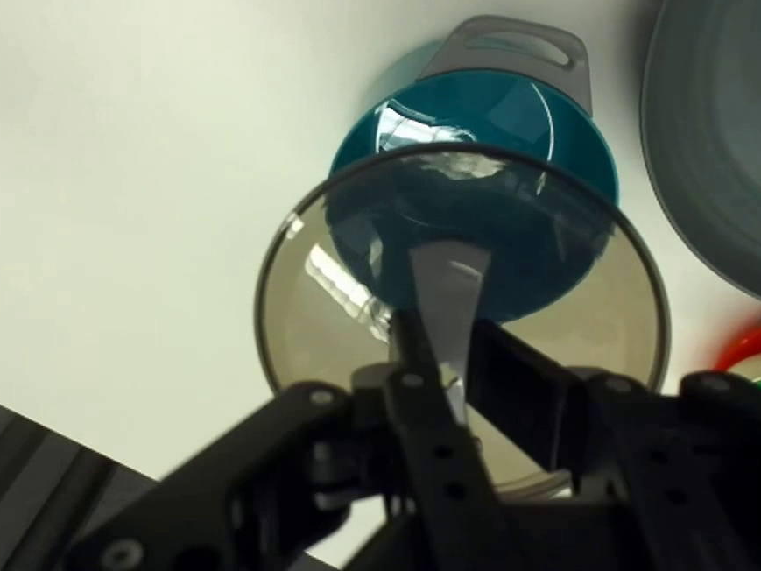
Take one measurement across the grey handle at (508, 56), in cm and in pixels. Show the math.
Actual span ≈ 5.1 cm
Endpoints: (443, 43), (589, 74)
Span in pixels = √((589 - 443)² + (74 - 43)²) = 149 px
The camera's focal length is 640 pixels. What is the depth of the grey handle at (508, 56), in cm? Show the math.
Distance = focal length · actual span / span in pixels = 640 · 5.1 / 149 = 21.9 cm
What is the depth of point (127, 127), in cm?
35.5
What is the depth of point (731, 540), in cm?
7.7
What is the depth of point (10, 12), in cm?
33.2
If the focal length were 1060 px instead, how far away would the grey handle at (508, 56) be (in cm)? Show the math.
Distance = focal length · actual span / span in pixels = 1060 · 5.1 / 149 = 36.3 cm
